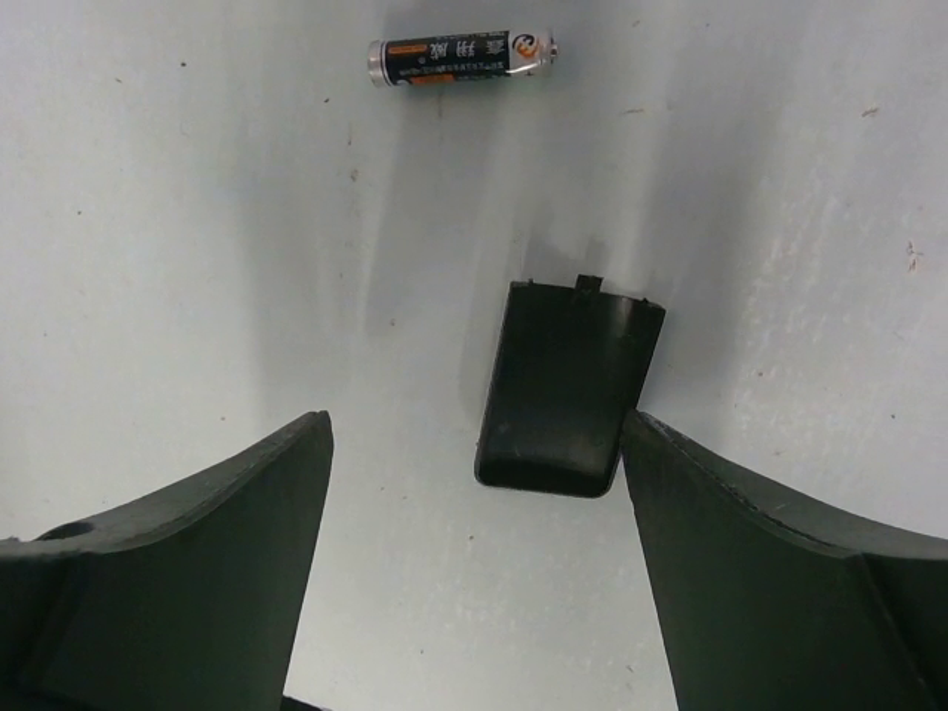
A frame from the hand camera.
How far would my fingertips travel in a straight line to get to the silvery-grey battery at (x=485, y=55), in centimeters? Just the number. 8.7
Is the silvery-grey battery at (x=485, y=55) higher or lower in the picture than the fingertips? higher
